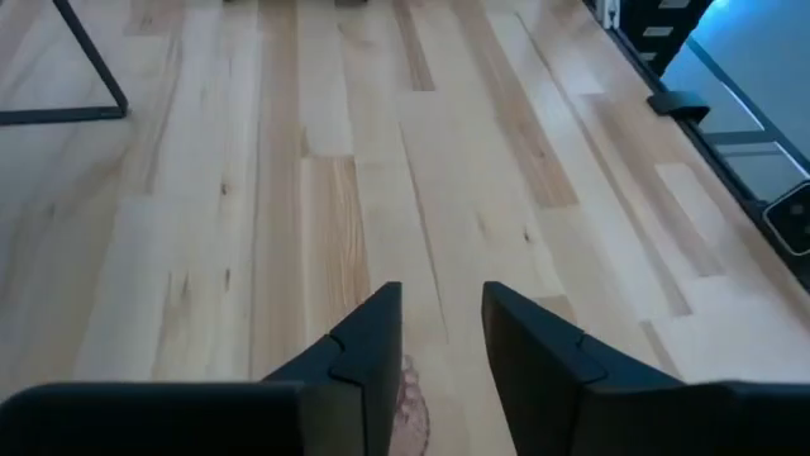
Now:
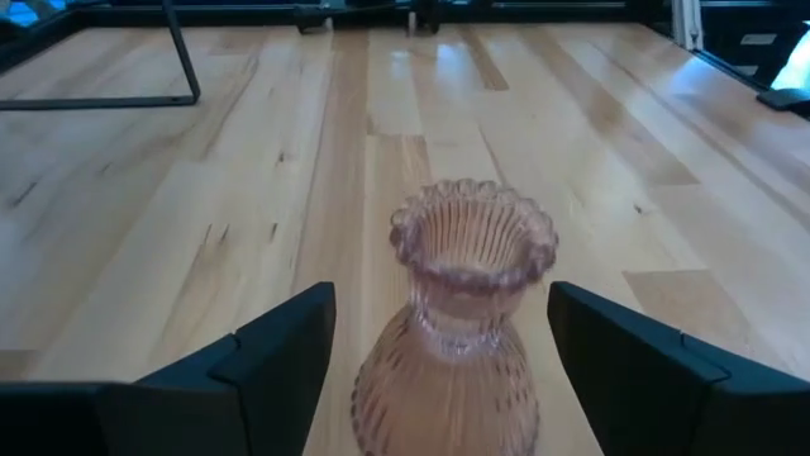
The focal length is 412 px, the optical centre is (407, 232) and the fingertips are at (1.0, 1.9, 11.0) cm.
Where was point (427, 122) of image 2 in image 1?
[357, 137]
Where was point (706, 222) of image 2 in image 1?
[576, 248]
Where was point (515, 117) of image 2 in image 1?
[438, 127]
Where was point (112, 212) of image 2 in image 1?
[75, 263]
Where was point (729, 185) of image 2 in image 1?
[602, 206]
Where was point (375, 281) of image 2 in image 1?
[316, 330]
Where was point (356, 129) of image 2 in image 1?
[290, 149]
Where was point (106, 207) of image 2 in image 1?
[68, 257]
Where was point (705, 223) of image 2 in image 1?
[575, 249]
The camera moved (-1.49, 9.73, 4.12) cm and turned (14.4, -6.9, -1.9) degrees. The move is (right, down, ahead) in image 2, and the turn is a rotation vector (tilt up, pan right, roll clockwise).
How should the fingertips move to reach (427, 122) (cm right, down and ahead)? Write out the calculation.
Same point in image 1: (357, 137)
Lens distortion: small
Without the rotation = (357, 137) rotated by (-14.4, 6.9, 1.9) degrees = (409, 242)
Parallax in y = 242 - 122 = 120 px
Pixels from centre = 242 - 232 = 10 px
Depth = (focal length · move down - pixels from centre · move ahead) / parallax = (412 · 9.73 - 10 · 4.12) / 120 = (4008.76 - 41.2) / 120 = 3967.56 / 120 = 33.1 cm
Right of the camera = (x - centre x) · depth / focal length = (427 - 407) · 33.1 / 412 = 1.6 cm
Down from the camera = (y - centre y) · depth / focal length = (122 - 232) · 33.1 / 412 = -8.8 cm
Offset = (right, down, depth) - fingertips = (1.6, -8.8, 33.1) - (1.0, 1.9, 11.0) = (0.6, -10.7, 22.1) cm
Is that point where the fingertips would close? no
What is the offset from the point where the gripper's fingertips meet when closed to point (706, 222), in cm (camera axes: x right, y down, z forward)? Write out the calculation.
Same point in image 1: (576, 248)
Lens distortion: small
Without the rotation = (576, 248) rotated by (-14.4, 6.9, 1.9) degrees = (645, 367)
Parallax in y = 367 - 222 = 145 px
Pixels from centre = 367 - 232 = 135 px
Depth = (focal length · move down - pixels from centre · move ahead) / parallax = (412 · 9.73 - 135 · 4.12) / 145 = (4008.76 - 556.2) / 145 = 3452.56 / 145 = 23.8 cm
Right of the camera ≈ 17.5 cm
Down from the camera ≈ -0.6 cm
Offset = (right, down, depth) - fingertips = (17.5, -0.6, 23.8) - (1.0, 1.9, 11.0) = (16.5, -2.5, 12.8) cm
Is that point where the fingertips would close? no
